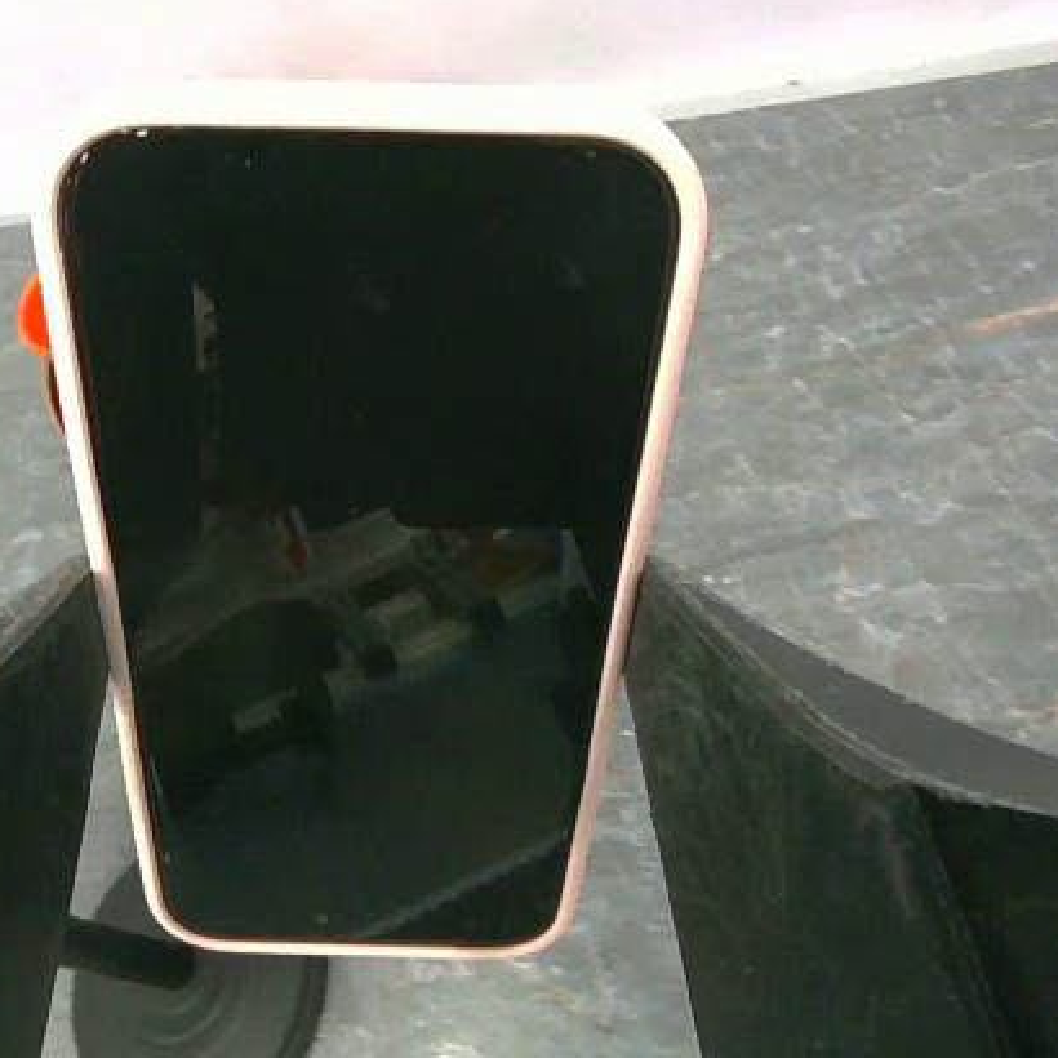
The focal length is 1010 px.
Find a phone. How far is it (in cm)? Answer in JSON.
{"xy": [370, 323], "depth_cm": 12.0}
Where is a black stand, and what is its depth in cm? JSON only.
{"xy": [158, 994], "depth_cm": 39.5}
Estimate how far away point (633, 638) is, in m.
0.140
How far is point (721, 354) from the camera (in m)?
0.482
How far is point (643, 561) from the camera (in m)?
0.137
